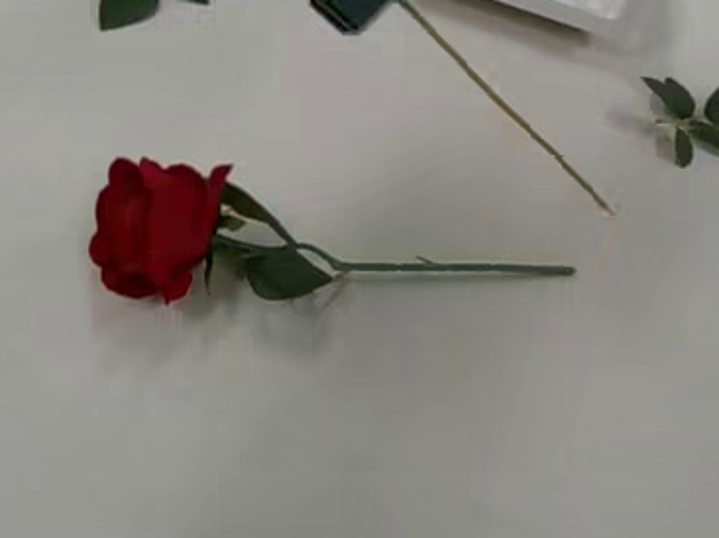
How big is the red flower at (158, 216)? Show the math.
Actual size ~ 7.4 cm
Edge pixels: (146, 295), (166, 167)
Size in pixels = sqrt((166 - 146)**2 + (295 - 167)**2) = 130 px
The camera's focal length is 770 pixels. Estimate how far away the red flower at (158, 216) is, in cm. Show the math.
Distance = focal length * actual size / size in pixels = 770 * 7.4 / 130 = 43.8 cm
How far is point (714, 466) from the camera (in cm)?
46.5
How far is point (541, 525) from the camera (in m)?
0.41
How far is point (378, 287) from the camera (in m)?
0.50
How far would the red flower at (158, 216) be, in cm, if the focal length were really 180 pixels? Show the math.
Distance = focal length * actual size / size in pixels = 180 * 7.4 / 130 = 10.2 cm
